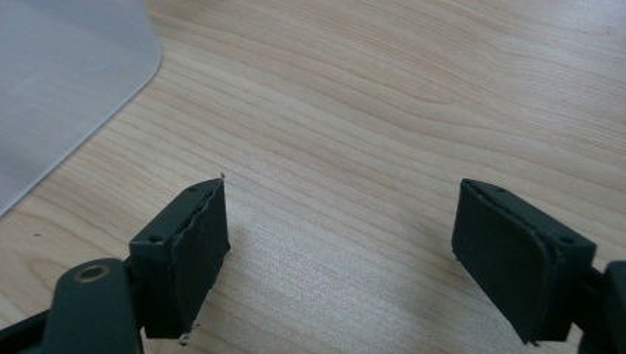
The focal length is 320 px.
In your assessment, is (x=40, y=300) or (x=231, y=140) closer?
(x=40, y=300)

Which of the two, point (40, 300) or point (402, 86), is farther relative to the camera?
point (402, 86)

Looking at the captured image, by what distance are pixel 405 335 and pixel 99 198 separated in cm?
11.2

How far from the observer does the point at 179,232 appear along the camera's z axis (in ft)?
0.210

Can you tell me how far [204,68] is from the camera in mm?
146

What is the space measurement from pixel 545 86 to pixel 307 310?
147mm

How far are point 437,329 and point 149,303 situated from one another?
0.262 feet

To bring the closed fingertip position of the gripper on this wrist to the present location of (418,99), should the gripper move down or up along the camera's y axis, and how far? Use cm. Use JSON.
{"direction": "up", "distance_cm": 4.1}

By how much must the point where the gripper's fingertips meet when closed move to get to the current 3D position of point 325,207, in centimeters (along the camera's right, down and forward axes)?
(-0.4, 0.4, 0.2)

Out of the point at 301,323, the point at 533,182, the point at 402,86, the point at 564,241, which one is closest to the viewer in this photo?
the point at 564,241

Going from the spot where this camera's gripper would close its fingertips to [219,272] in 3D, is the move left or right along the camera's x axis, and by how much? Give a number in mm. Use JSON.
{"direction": "left", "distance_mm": 37}

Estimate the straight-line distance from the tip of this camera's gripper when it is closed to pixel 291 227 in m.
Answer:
0.020

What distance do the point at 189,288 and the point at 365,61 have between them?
0.417 feet

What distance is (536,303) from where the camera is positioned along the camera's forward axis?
63mm

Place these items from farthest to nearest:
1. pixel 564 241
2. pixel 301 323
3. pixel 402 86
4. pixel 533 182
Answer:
pixel 402 86 → pixel 533 182 → pixel 301 323 → pixel 564 241

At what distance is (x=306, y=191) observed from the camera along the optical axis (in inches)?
4.62

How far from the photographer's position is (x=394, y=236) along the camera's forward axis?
0.110m

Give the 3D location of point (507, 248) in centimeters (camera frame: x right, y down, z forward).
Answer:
(4.3, 1.6, 7.1)

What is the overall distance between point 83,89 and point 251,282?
4.28 inches

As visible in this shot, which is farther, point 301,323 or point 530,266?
point 301,323

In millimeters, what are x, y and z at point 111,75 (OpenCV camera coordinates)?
(-86, -43, 137)

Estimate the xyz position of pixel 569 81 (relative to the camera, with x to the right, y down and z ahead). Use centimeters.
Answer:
(12.2, -4.5, 15.1)

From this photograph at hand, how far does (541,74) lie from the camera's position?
15.2cm

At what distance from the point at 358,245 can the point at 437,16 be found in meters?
0.137

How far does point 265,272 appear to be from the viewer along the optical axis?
4.03 inches

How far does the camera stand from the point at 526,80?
0.150 metres

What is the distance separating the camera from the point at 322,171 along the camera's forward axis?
0.121 meters
